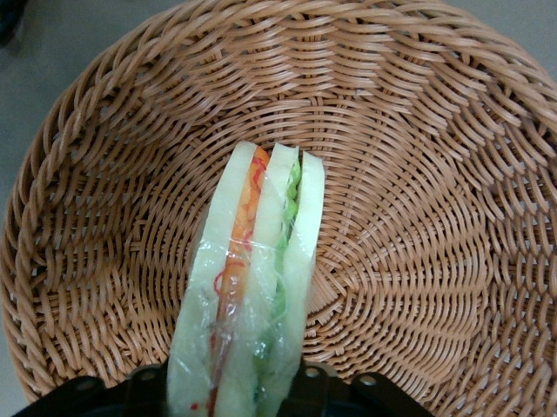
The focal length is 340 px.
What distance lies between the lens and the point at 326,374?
107mm

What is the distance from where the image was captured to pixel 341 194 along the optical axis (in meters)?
0.192

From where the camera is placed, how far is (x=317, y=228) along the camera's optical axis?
14.2cm

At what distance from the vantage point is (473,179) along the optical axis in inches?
7.28

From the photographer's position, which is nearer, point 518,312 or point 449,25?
point 449,25

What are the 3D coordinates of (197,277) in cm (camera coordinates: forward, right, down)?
(12.2, -3.0, 2.4)

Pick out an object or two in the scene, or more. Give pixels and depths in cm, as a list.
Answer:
- basket (419, 173): 18.9 cm
- sandwich (261, 261): 12.8 cm

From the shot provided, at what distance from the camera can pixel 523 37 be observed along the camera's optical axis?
0.608ft

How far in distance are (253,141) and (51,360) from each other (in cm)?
15.6

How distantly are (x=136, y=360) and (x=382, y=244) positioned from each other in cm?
16.4

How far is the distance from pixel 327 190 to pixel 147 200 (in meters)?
0.103

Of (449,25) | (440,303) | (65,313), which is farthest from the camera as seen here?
(440,303)

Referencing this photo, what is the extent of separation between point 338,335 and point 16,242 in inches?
6.83

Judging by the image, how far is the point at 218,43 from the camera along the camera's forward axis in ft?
0.495

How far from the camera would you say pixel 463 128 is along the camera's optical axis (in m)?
0.170

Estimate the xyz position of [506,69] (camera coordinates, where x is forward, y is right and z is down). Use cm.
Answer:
(14.0, 9.5, -6.0)

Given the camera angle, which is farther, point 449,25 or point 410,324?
point 410,324

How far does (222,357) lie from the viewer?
0.370ft
